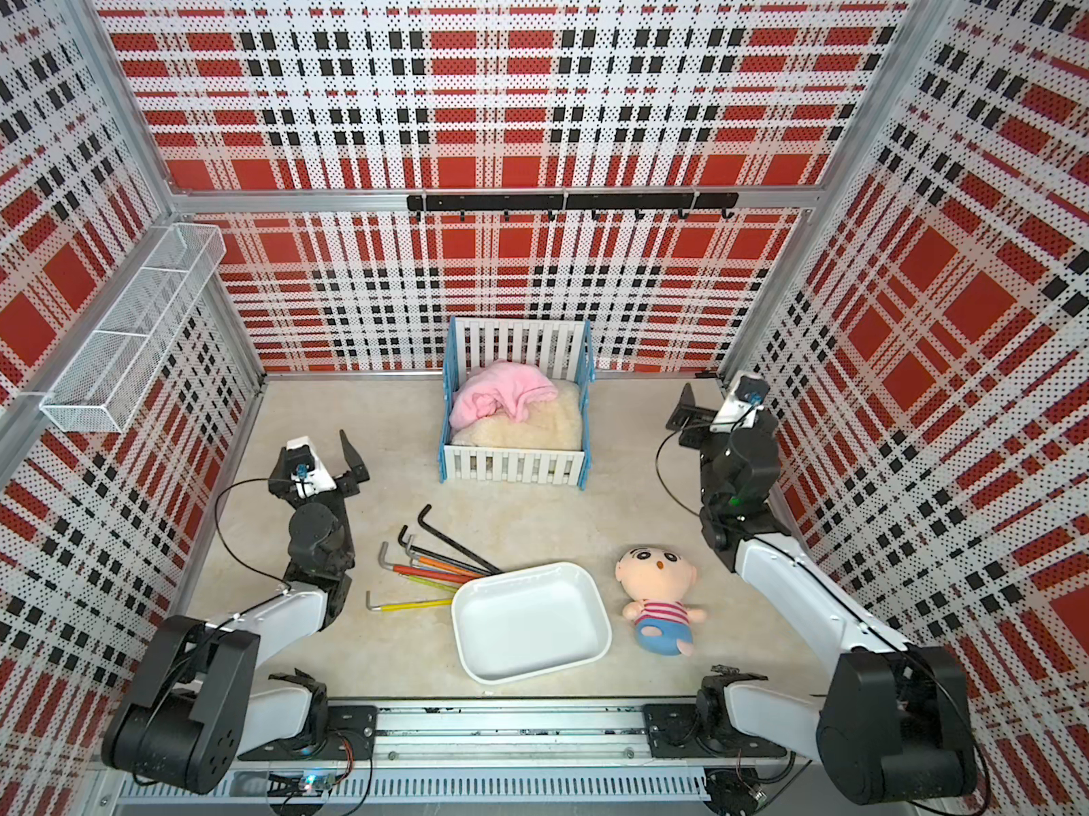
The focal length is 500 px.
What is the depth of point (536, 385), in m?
0.999
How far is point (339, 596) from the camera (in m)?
0.672
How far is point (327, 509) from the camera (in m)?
0.647
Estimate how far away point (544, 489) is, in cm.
103.6
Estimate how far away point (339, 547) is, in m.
0.668
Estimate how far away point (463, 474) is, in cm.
103.3
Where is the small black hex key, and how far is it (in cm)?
(403, 530), 96.7 cm
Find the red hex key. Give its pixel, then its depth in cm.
(384, 547), 94.2 cm
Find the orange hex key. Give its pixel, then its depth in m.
(407, 549), 0.932 m
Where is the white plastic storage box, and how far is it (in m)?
(539, 619), 0.855 m
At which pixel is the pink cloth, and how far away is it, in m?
(507, 389), 0.986 m
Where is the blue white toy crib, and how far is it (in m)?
(516, 389), 0.988 m
